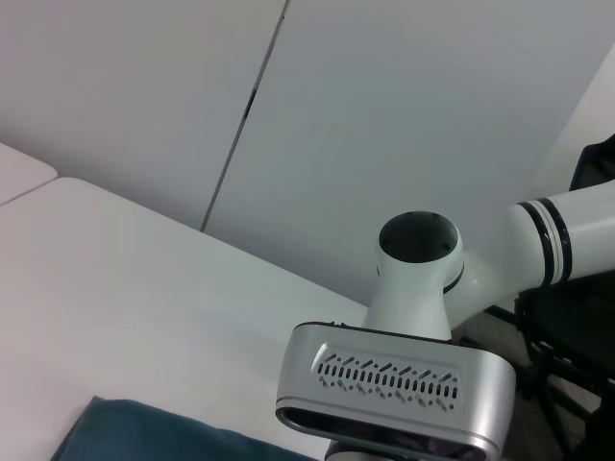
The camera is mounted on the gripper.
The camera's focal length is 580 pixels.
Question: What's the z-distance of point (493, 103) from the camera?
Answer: The depth of point (493, 103) is 29.8 in.

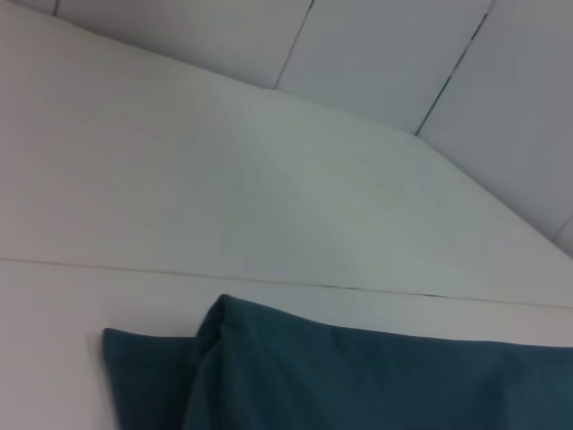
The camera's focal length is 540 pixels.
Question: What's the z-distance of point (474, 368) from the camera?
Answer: The depth of point (474, 368) is 18.1 in.

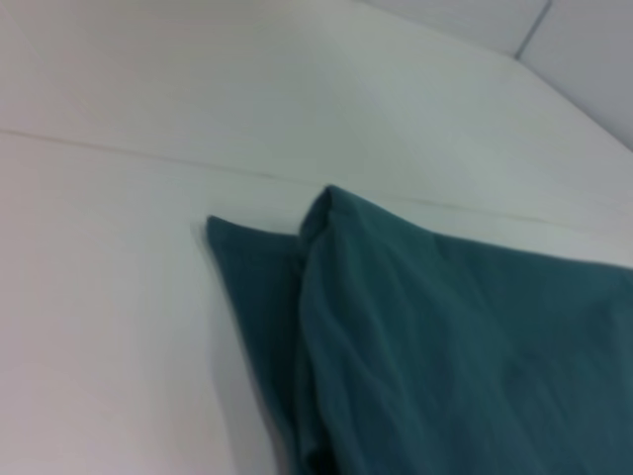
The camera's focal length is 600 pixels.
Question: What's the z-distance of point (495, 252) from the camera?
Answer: The depth of point (495, 252) is 18.1 in.

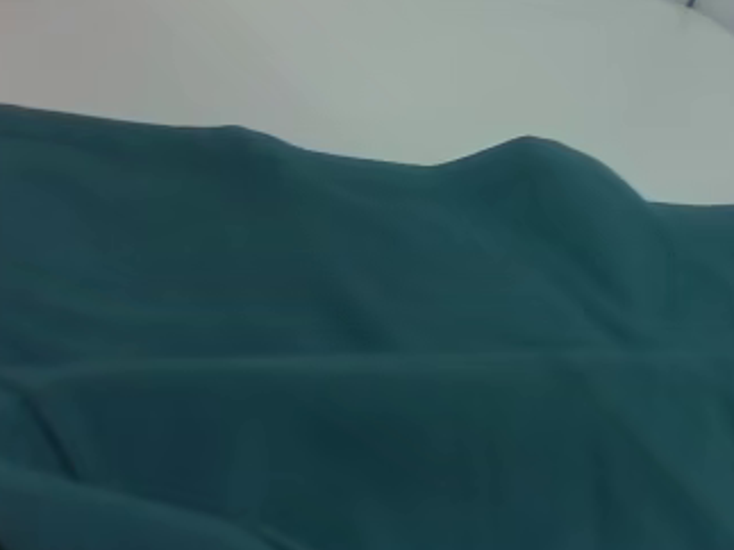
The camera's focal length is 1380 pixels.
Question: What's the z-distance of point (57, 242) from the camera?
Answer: The depth of point (57, 242) is 16.3 in.

